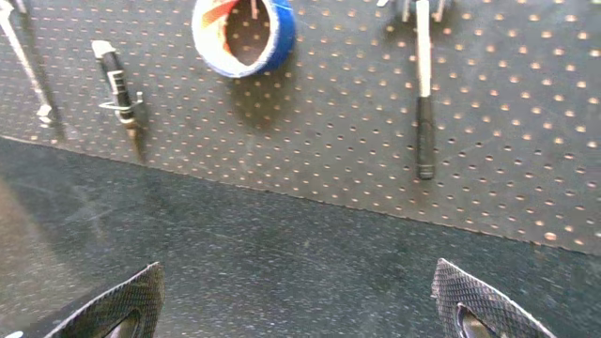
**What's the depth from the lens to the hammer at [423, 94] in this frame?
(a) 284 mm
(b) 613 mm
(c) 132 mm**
a

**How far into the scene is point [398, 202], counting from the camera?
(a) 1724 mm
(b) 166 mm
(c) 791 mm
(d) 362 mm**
d

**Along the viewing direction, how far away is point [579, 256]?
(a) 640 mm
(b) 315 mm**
b

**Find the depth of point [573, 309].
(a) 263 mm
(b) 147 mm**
a

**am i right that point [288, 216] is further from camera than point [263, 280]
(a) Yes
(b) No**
a

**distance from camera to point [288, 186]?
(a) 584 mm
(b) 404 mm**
b

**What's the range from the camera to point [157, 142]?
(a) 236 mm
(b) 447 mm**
b

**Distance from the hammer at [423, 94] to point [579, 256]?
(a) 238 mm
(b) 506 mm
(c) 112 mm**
a

